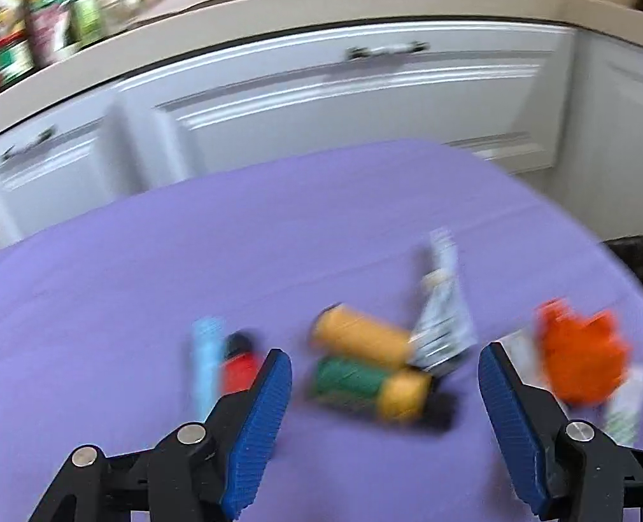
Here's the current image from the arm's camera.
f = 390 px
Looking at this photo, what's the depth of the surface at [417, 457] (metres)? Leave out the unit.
0.154
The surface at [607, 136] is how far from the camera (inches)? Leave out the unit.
21.9
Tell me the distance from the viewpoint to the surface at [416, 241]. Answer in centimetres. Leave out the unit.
26.6
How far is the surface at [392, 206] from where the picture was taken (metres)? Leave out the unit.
0.301
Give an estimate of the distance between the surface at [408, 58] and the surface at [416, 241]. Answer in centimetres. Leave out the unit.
39.1
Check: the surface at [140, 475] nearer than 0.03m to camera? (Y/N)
N
